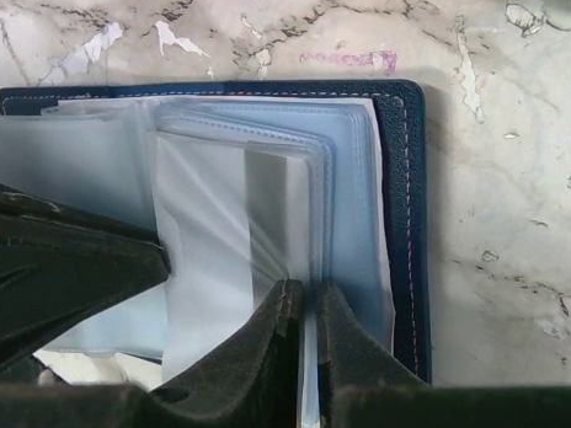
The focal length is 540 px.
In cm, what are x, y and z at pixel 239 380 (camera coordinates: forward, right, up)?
(8.0, -0.7, -2.5)

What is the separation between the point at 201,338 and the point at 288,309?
70 millimetres

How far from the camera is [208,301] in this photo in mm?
173

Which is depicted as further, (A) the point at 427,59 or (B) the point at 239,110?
(B) the point at 239,110

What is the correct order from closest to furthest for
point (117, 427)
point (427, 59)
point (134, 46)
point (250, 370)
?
point (117, 427), point (250, 370), point (427, 59), point (134, 46)

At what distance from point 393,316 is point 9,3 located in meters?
0.169

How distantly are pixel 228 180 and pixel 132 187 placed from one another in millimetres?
39

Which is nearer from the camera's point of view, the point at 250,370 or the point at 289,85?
the point at 250,370

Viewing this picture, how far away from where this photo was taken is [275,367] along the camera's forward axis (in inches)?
3.53

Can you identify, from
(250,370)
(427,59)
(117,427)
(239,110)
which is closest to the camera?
(117,427)

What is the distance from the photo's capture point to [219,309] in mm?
171

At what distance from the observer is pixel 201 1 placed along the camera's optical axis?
0.496 feet

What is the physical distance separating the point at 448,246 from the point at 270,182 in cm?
5.0

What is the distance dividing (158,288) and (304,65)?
9.3 centimetres

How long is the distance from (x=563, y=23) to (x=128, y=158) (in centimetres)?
12.5

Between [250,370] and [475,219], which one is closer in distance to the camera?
[250,370]

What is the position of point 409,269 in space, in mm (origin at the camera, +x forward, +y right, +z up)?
(135, 32, -14)

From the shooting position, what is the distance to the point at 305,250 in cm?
14.6

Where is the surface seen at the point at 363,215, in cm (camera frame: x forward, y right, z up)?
(13.5, 2.0, -0.1)

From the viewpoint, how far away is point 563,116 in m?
0.110

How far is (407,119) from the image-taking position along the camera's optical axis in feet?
0.403

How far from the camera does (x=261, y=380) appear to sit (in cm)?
8.0

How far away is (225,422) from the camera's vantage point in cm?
5.1
